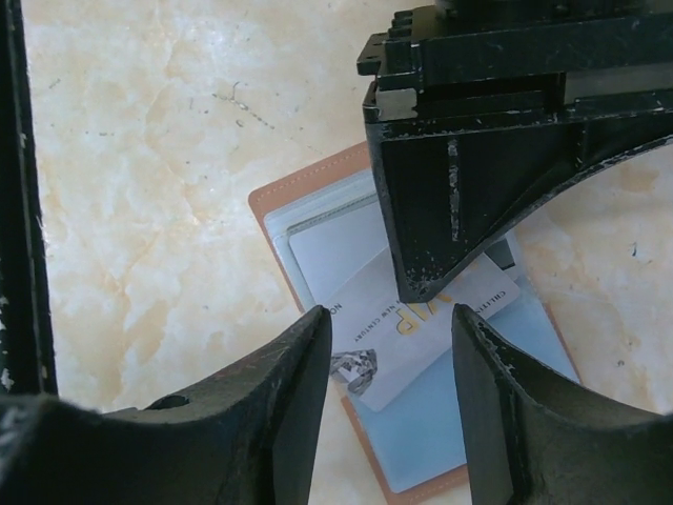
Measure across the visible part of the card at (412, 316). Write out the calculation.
True size ~ 5.2 cm
Edges: (368, 262), (443, 353)
Apparent size = sqrt((443 - 368)**2 + (353 - 262)**2) = 118 px
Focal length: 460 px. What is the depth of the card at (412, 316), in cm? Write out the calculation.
Depth = focal length * true size / apparent size = 460 * 5.2 / 118 = 20.3 cm
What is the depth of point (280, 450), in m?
0.084
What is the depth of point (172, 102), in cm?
20.8
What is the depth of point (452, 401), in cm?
19.9
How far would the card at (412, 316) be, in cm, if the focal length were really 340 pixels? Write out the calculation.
Depth = focal length * true size / apparent size = 340 * 5.2 / 118 = 15.0 cm
